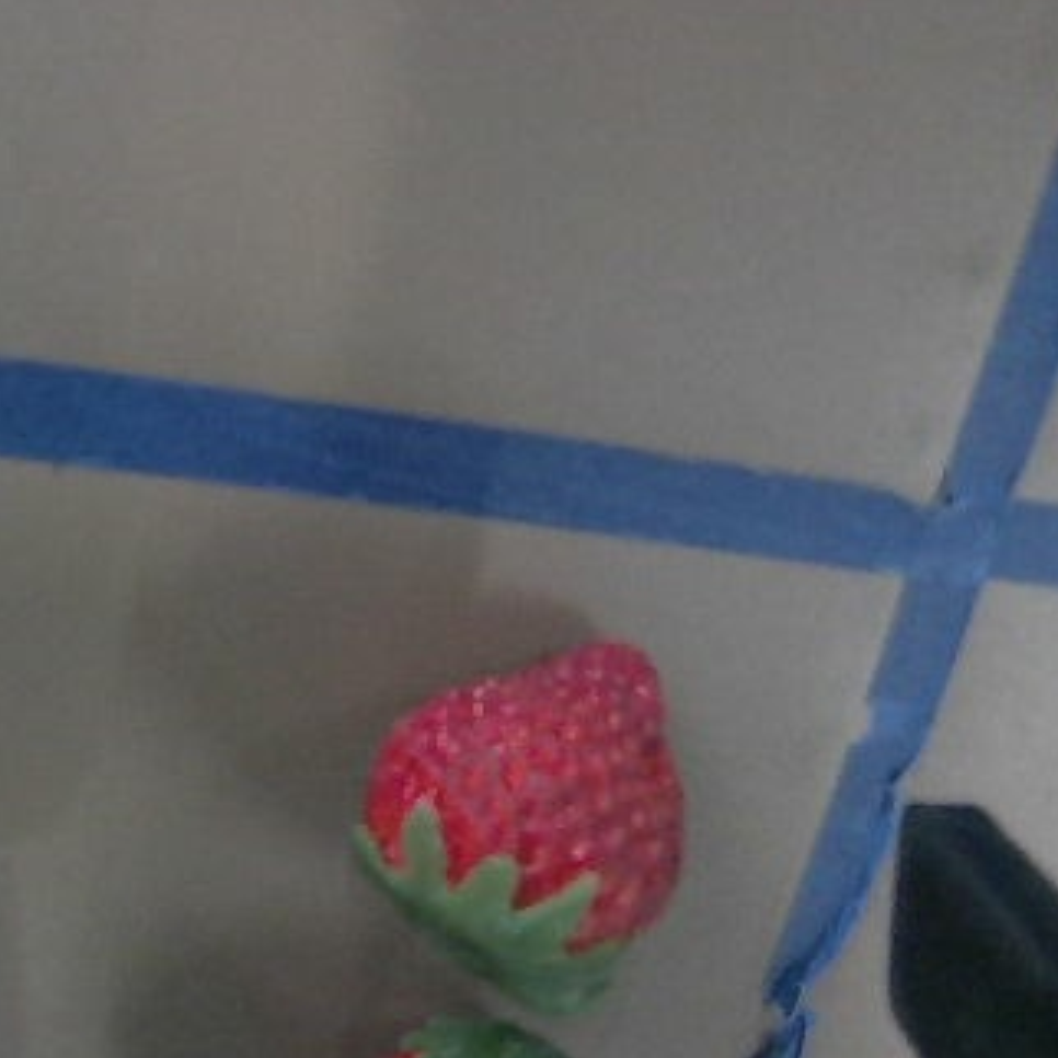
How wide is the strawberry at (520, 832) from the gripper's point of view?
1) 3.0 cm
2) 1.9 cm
1
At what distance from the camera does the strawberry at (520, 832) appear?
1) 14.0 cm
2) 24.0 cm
1
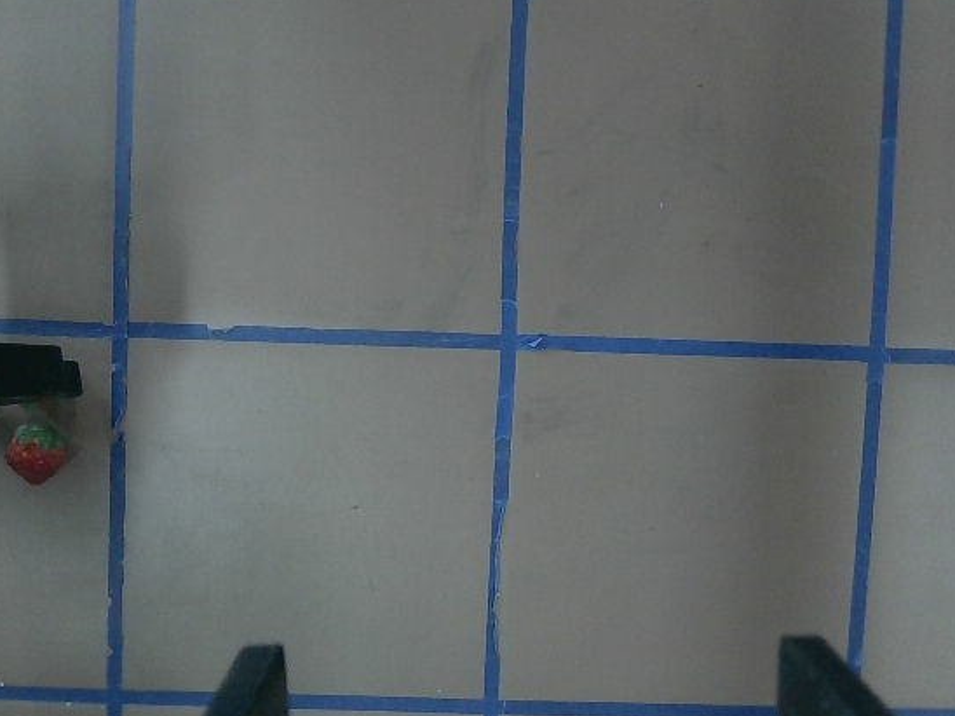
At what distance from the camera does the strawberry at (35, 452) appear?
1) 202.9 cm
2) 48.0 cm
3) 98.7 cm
2
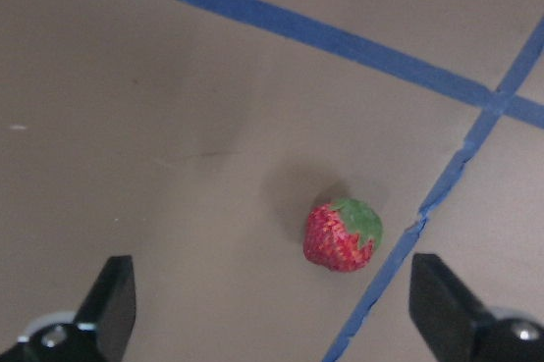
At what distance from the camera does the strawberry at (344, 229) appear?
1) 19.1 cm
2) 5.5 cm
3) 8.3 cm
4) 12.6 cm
1
